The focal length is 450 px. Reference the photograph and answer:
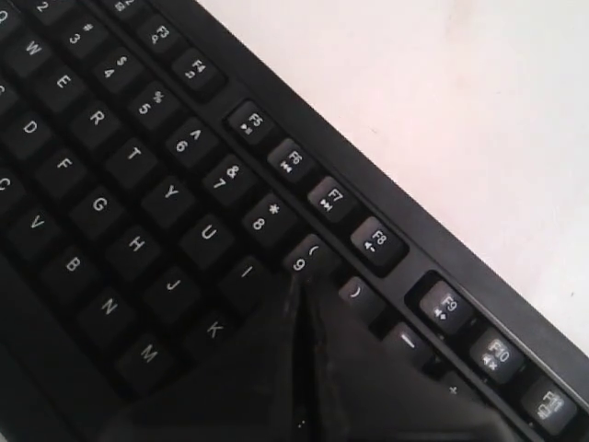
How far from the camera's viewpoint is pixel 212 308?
142 millimetres

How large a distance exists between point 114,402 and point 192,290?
0.131ft

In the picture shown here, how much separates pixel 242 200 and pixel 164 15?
76 millimetres

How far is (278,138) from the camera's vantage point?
15.4cm

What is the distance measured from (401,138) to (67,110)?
12.2 cm

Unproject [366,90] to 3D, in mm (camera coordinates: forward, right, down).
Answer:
(183, 29, -45)

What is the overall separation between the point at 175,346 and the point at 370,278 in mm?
64

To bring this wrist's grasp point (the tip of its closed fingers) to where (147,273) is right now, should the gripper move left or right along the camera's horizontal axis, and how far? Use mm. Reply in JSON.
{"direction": "left", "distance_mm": 48}

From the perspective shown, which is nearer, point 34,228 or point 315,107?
point 34,228

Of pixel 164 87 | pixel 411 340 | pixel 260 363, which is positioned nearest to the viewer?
pixel 260 363

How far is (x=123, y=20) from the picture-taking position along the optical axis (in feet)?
0.543

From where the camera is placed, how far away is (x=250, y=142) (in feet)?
0.503

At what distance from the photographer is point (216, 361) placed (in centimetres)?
7.3

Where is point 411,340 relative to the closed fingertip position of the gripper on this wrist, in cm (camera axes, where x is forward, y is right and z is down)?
(1.7, 3.4, 0.8)

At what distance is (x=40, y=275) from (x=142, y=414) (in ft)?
0.372

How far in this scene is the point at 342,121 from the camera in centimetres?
18.0

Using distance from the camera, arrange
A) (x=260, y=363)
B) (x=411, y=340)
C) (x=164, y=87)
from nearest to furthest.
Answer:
(x=260, y=363)
(x=411, y=340)
(x=164, y=87)

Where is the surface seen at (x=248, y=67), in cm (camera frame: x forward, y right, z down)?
(16.2, -1.6, -4.8)

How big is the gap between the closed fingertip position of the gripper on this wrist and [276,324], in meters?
0.035

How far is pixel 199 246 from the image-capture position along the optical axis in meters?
0.146

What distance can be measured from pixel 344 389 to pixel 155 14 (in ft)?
0.496

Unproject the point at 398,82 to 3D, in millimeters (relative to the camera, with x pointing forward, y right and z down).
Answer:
(183, 42, -48)

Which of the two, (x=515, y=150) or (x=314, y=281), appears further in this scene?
(x=515, y=150)

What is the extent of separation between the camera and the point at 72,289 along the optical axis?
146 mm

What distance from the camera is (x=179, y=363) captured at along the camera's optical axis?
13.9cm

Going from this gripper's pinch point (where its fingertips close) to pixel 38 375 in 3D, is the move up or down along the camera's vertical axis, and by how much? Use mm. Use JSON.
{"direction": "down", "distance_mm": 20}

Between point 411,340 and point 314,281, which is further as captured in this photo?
point 411,340
